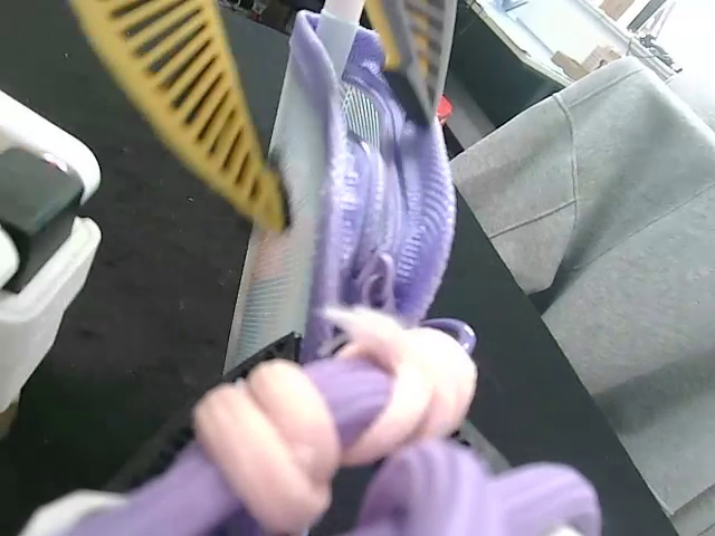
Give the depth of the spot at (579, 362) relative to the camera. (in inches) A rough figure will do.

Somewhere near 26 inches.

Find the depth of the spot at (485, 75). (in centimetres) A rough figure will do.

Depth: 274 centimetres.

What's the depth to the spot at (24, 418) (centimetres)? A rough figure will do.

Maybe 22 centimetres.

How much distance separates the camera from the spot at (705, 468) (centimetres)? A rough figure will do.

Roughly 58 centimetres.

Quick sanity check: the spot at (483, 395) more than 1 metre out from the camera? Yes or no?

No.

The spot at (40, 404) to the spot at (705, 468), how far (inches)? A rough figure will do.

It's about 27 inches.

